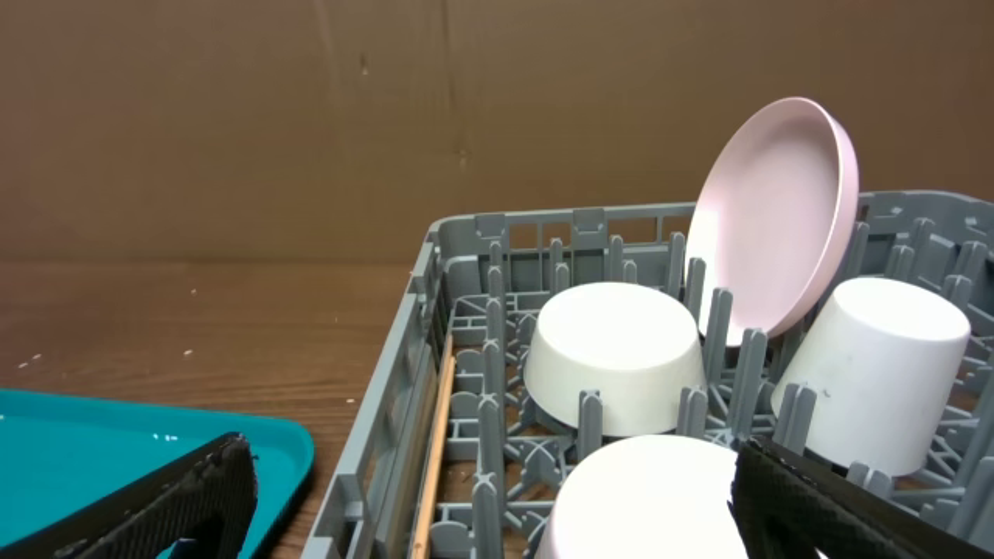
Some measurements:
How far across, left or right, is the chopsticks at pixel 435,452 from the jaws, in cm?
3.7 to the left
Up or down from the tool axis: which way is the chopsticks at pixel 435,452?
down
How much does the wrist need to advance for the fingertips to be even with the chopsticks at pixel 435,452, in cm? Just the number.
16.7
